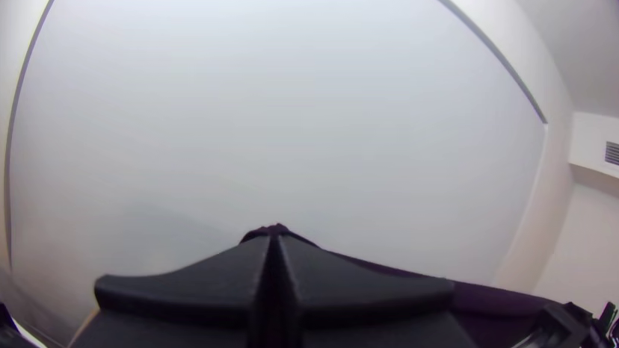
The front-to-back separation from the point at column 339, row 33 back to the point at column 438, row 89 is 8.7 centimetres.
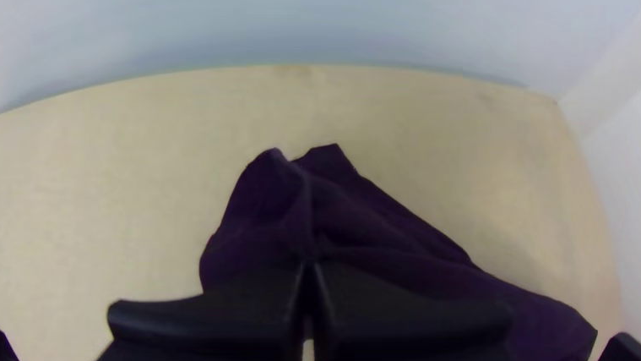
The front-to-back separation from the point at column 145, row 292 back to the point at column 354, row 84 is 14.6 centimetres.
